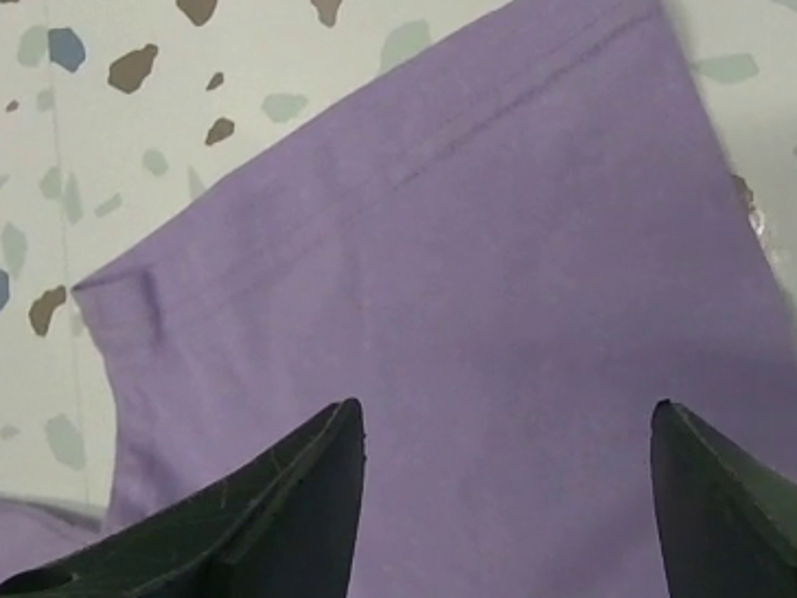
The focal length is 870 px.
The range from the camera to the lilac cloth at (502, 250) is 217 mm.
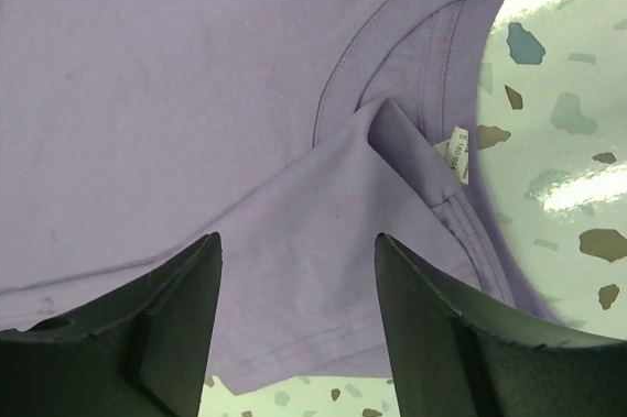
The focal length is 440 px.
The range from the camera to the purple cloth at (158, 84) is 273 mm.
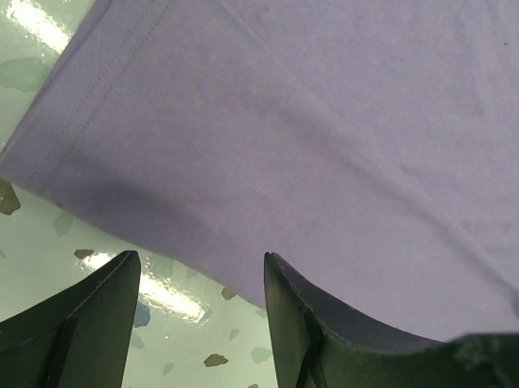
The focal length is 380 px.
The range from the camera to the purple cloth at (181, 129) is 188 mm.
